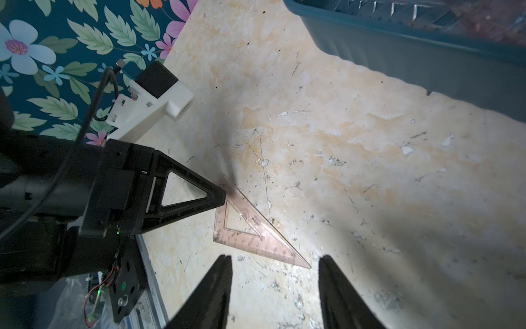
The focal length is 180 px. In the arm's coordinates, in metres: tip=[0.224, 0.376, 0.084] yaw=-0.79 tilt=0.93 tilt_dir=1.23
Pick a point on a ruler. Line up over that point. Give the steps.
Ruler: at (262, 241)
Going straight down, the gripper lands at: (315, 252)
Error right in the image ≈ -0.054 m
Error up in the image ≈ 0.005 m
Image right, in the arm's axes = (cos(yaw), sin(yaw)) = (cos(-0.79), sin(-0.79)) = (0.704, -0.710)
Image up, in the arm's axes = (-sin(yaw), cos(yaw)) = (0.710, 0.704)
Move = error right · image right + error up · image up = -0.054 · (0.704, -0.710) + 0.005 · (0.710, 0.704) = (-0.034, 0.042) m
Target = tip + move = (0.224, 0.376) + (-0.034, 0.042) = (0.190, 0.418) m
Length of the move = √((-0.034)² + 0.042²) = 0.054 m
Lined up already (within 0.02 m)? 0.054 ≥ 0.02, so no
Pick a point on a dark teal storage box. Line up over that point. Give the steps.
Dark teal storage box: at (475, 70)
Going straight down, the gripper lands at: (315, 252)
Error right in the image ≈ 0.109 m
Error up in the image ≈ 0.093 m
Image right, in the arm's axes = (cos(yaw), sin(yaw)) = (cos(-0.79), sin(-0.79)) = (0.704, -0.710)
Image up, in the arm's axes = (-sin(yaw), cos(yaw)) = (0.710, 0.704)
Move = error right · image right + error up · image up = 0.109 · (0.704, -0.710) + 0.093 · (0.710, 0.704) = (0.143, -0.012) m
Target = tip + move = (0.224, 0.376) + (0.143, -0.012) = (0.367, 0.364) m
Length of the move = √(0.143² + (-0.012)²) = 0.144 m
Lined up already (within 0.02 m)? 0.144 ≥ 0.02, so no
